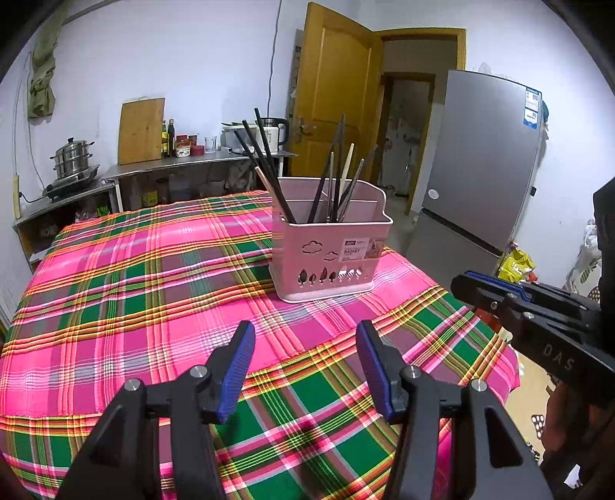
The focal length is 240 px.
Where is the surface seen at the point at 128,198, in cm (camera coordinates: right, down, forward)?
(-110.6, -41.8, 115.5)

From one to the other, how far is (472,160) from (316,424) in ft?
3.680

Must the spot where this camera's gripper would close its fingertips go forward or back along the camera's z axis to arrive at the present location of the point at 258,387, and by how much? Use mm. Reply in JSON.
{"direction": "forward", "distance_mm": 69}

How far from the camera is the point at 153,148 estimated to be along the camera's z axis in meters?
1.173

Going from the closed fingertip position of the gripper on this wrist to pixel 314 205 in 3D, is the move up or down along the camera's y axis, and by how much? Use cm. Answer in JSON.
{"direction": "up", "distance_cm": 10.8}

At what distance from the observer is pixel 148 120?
1.069m

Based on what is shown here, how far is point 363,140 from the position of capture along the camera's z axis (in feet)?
5.964

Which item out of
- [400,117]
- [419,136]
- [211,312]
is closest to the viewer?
[211,312]

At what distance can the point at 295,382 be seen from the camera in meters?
0.210

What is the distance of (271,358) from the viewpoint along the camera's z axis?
22.9 cm

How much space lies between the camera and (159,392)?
6.2 centimetres

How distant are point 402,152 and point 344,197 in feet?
13.094

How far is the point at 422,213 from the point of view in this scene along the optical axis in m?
1.080

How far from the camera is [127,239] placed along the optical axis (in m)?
0.394

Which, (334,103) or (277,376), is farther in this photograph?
(334,103)

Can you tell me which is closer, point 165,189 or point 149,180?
point 149,180

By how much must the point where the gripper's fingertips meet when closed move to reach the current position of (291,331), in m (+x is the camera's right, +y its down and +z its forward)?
(-0.014, 0.041, 0.131)

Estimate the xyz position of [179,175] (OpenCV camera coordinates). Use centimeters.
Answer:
(-83.5, -59.8, 135.1)

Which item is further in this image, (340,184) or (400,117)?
(400,117)

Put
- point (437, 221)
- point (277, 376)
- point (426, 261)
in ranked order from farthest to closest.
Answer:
point (426, 261) → point (437, 221) → point (277, 376)

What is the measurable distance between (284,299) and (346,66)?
1876 millimetres

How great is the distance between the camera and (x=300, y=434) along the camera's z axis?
16.3cm

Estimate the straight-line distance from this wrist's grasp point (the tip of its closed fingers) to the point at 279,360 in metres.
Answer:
0.118

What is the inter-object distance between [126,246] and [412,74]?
3.441m

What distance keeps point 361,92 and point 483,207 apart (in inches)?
54.72

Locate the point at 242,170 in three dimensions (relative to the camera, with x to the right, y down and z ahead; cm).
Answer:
(-44.0, -67.4, 157.7)

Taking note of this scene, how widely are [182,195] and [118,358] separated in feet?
4.889
